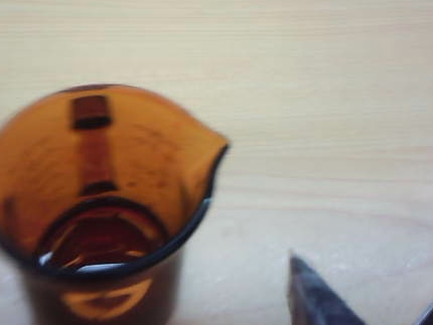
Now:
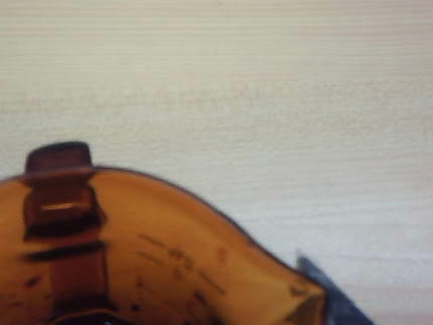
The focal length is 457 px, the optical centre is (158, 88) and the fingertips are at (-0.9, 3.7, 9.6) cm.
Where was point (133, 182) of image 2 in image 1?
[129, 92]
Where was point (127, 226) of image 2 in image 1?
[126, 120]
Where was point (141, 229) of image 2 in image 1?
[134, 121]
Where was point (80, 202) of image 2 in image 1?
[99, 112]
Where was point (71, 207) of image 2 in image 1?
[94, 115]
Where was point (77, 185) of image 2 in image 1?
[100, 98]
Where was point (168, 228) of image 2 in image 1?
[149, 117]
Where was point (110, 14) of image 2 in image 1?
[115, 21]
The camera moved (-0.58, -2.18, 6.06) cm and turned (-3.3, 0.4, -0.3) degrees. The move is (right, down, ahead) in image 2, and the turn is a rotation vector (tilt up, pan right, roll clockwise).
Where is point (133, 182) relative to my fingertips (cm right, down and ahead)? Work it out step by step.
Match in image 1: (129, 92)
Lens distortion: small
With the camera's turn undone = (129, 92) rotated by (3.3, -0.4, 0.3) degrees = (126, 65)
Shift in y = 65 − 182 = -117 px
Pixels from centre = 65 − 88 = -23 px
Depth = (focal length × move down − pixels from centre × move ahead) ÷ shift = (457 × (-2.18) − (-23) × 6.06) ÷ (-117) = (-996.26 − (-139.38)) ÷ (-117) = -856.88 ÷ (-117) = 7.3 cm
Right of the camera = (x − centre x) × depth ÷ focal length = (133 − 158) × 7.3 ÷ 457 = -0.4 cm
Down from the camera = (y − centre y) × depth ÷ focal length = (182 − 88) × 7.3 ÷ 457 = 1.5 cm
From the fingertips = (right, down, depth) − fingertips = (-0.4, 1.5, 7.3) − (-0.9, 3.7, 9.6) = (0.5, -2.2, -2.3) cm
Between the fingers? no
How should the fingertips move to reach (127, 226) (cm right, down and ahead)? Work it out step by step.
Match in image 1: (126, 120)
Lens distortion: small
With the camera's turn undone = (126, 120) rotated by (3.3, -0.4, 0.3) degrees = (123, 93)
Shift in y = 93 − 226 = -133 px
Pixels from centre = 93 − 88 = 5 px
Depth = (focal length × move down − pixels from centre × move ahead) ÷ shift = (457 × (-2.18) − 5 × 6.06) ÷ (-133) = (-996.26 − 30.3) ÷ (-133) = -1026.56 ÷ (-133) = 7.7 cm
Right of the camera = (x − centre x) × depth ÷ focal length = (127 − 158) × 7.7 ÷ 457 = -0.5 cm
Down from the camera = (y − centre y) × depth ÷ focal length = (226 − 88) × 7.7 ÷ 457 = 2.3 cm
From the fingertips = (right, down, depth) − fingertips = (-0.5, 2.3, 7.7) − (-0.9, 3.7, 9.6) = (0.4, -1.4, -1.9) cm
Between the fingers? no
